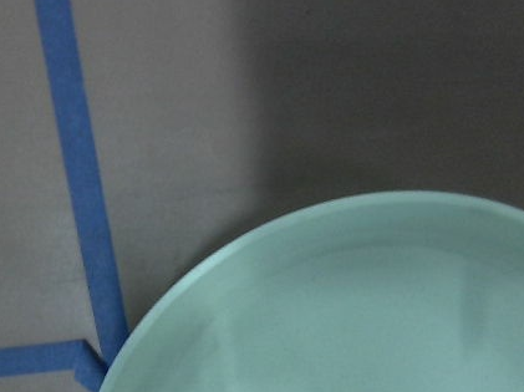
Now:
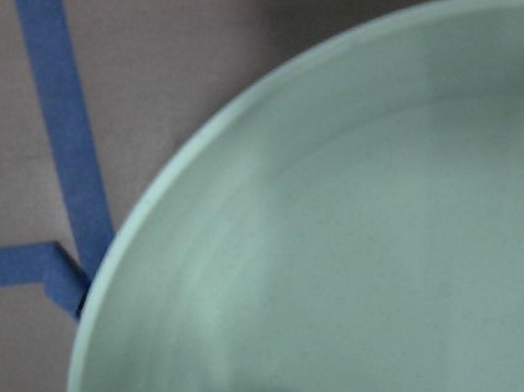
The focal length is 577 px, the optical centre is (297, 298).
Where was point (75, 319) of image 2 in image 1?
out of view
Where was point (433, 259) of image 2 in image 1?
[362, 352]
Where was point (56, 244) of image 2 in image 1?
[84, 341]
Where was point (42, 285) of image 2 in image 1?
[72, 371]
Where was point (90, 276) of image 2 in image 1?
[108, 365]
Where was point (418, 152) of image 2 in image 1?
[349, 278]
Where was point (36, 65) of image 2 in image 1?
[79, 217]
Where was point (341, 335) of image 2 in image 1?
out of view
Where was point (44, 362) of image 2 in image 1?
out of view
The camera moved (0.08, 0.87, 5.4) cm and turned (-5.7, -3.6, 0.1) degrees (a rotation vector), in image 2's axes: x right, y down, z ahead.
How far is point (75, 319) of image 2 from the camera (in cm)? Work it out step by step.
Match in image 1: out of view, so can't triangulate
Depth by eye: about 14.9 cm
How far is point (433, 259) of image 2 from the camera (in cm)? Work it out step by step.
Match in image 1: (362, 352)
Lens distortion: small
Without the rotation = (362, 352) rotated by (5.7, 3.6, -0.1) degrees = (399, 295)
Disparity in y = 295 - 259 = 36 px
Pixels from centre = 295 - 298 = -3 px
Depth = (focal length * move down - pixels from centre * move ahead) / disparity = (577 * 0.87 - (-3) * 5.4) / 36 = (501.99 - (-16.2)) / 36 = 518.19 / 36 = 14.4 cm
